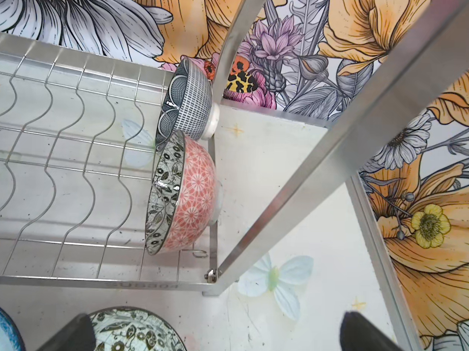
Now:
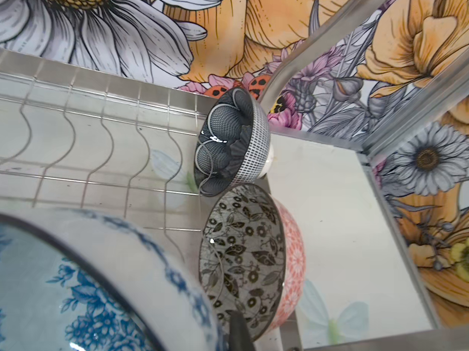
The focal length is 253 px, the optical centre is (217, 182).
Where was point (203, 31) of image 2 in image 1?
[169, 15]
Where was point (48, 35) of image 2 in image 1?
[39, 24]
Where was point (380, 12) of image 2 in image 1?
out of view
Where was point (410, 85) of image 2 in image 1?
[376, 62]
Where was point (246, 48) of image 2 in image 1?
[210, 29]
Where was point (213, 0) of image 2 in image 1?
out of view
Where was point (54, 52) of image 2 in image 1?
[46, 38]
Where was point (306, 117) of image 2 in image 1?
[279, 96]
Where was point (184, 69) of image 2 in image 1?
[158, 51]
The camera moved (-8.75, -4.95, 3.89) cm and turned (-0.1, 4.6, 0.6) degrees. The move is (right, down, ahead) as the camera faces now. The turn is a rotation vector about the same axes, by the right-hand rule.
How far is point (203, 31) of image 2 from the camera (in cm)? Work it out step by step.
Match in image 1: (169, 15)
Lens distortion: small, but non-square pixels can throw off triangulation
Estimated depth ~ 33.8 cm
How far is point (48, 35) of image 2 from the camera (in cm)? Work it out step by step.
Match in image 1: (39, 24)
Lens distortion: small, but non-square pixels can throw off triangulation
Estimated depth ~ 32.9 cm
